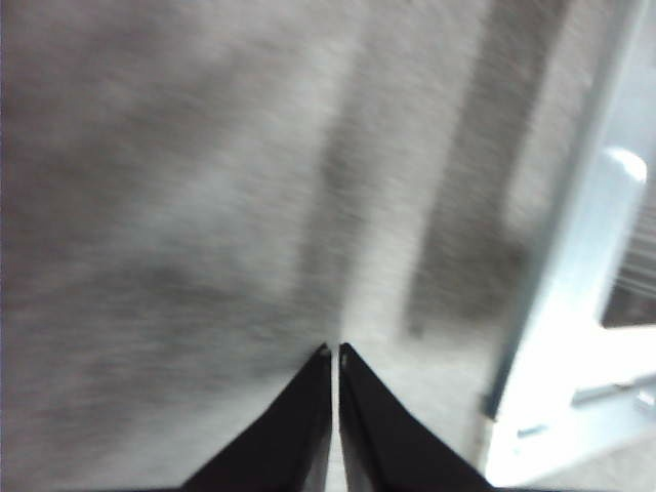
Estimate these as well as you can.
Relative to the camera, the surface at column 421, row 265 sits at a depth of 13.7cm.
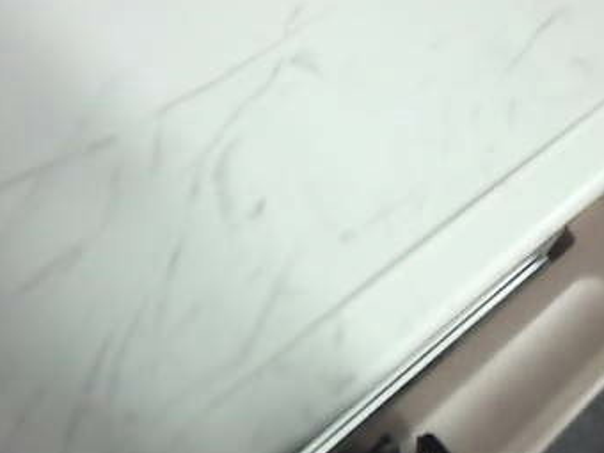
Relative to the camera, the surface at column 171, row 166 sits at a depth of 12.6cm.
